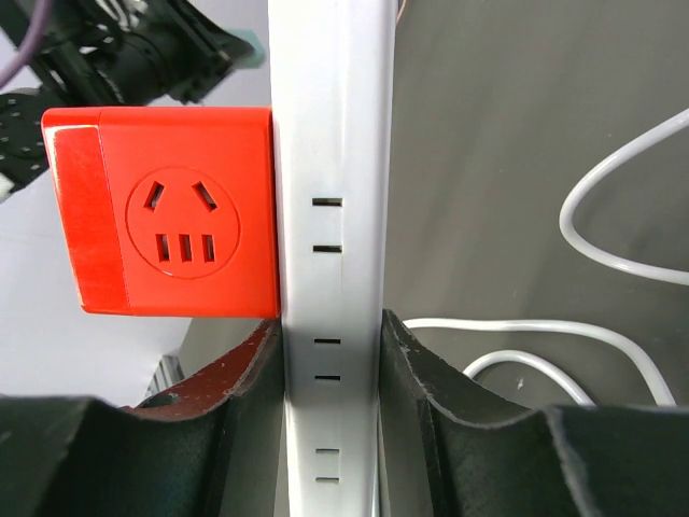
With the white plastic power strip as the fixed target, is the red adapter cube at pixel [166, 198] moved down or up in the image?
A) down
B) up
B) up
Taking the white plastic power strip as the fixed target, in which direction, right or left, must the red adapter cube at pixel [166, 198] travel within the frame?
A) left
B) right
B) right
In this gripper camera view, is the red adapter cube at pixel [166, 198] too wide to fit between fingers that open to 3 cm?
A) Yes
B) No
A) Yes
